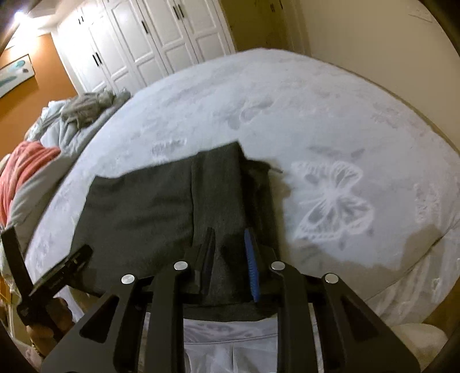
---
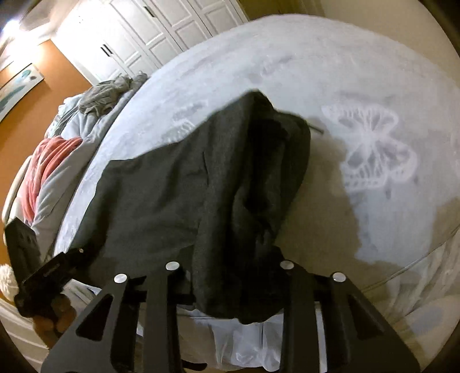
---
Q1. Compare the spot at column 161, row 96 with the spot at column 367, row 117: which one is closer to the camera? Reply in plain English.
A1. I'd say the spot at column 367, row 117.

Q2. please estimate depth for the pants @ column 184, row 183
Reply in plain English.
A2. Around 18.4 centimetres.

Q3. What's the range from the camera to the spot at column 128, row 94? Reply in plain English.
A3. Its depth is about 103.8 centimetres.

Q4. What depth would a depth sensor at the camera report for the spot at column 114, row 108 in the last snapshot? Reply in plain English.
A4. I'd estimate 93.4 centimetres.

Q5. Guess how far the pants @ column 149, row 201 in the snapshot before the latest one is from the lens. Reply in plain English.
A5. It's roughly 19.8 centimetres from the lens.

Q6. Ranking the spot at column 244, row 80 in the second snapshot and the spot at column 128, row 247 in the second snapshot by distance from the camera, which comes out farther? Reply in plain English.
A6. The spot at column 244, row 80 in the second snapshot sits farther back.

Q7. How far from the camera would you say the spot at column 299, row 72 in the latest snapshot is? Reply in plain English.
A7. Approximately 21.4 centimetres.

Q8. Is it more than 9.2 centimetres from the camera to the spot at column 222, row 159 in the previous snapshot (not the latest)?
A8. Yes

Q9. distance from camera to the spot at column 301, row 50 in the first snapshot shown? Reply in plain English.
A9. Maybe 216.6 centimetres.

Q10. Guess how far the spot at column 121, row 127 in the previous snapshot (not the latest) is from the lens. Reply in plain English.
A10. 60.8 centimetres from the camera.

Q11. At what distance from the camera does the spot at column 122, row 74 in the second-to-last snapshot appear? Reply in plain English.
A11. Its depth is about 170.1 centimetres.

